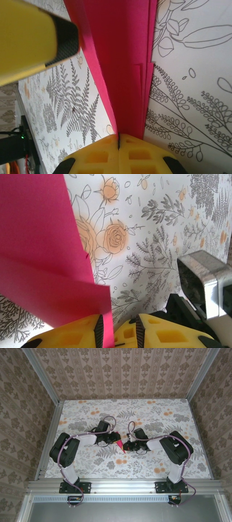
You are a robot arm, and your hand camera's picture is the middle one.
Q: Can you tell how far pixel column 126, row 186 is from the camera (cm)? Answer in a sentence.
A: Pixel column 126, row 186 has a depth from the camera of 13.7 cm.
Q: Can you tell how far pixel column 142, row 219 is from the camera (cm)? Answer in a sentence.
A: Pixel column 142, row 219 has a depth from the camera of 16.1 cm.
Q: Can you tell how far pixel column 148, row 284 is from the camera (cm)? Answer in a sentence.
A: Pixel column 148, row 284 has a depth from the camera of 19.0 cm.
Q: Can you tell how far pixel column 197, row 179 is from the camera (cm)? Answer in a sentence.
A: Pixel column 197, row 179 has a depth from the camera of 24.7 cm.
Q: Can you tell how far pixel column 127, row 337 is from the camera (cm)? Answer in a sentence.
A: Pixel column 127, row 337 has a depth from the camera of 14.9 cm.
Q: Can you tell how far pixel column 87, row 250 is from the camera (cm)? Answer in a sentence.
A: Pixel column 87, row 250 has a depth from the camera of 11.8 cm.
